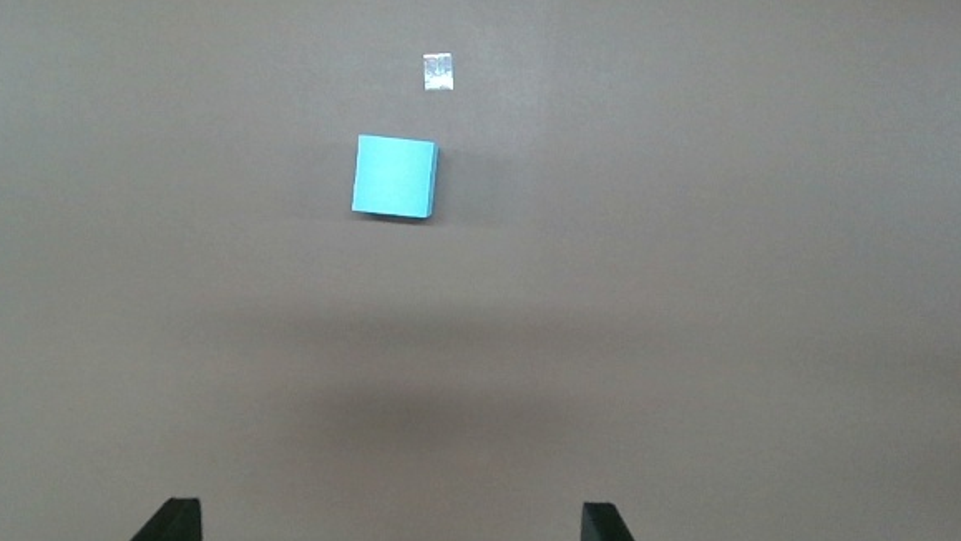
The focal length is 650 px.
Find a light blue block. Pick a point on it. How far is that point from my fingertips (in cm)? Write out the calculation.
Where the fingertips would meet: pixel (394, 514), depth ≈ 16.4 cm
Light blue block: pixel (394, 168), depth ≈ 53.7 cm
Forward = object depth − fingertip depth = 53.7 − 16.4 = 37.3 cm
Right of the fingertips ≈ -2.4 cm
Down from the fingertips ≈ -14.8 cm
Distance = √(forward² + right² + down²) = √(37.3² + (-2.4)² + (-14.8)²) = 40.2 cm
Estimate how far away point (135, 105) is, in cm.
56.8
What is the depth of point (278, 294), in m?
0.59
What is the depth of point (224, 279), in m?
0.59
